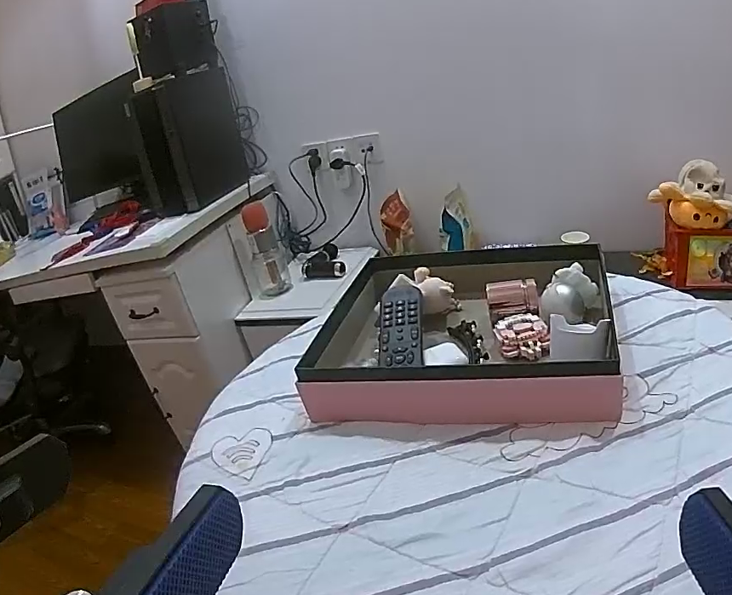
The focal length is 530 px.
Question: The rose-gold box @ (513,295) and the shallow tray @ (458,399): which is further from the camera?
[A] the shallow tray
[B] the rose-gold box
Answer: [B]

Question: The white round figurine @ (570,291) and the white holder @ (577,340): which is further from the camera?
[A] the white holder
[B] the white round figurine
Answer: [B]

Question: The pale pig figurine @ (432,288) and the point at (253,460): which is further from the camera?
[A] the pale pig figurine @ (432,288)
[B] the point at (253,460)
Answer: [A]

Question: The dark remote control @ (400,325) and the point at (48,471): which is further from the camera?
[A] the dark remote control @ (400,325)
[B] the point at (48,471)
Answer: [A]

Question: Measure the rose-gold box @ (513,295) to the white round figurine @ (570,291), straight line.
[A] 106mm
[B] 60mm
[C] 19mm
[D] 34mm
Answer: [B]

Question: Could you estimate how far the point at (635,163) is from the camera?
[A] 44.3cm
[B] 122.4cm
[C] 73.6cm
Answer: [B]

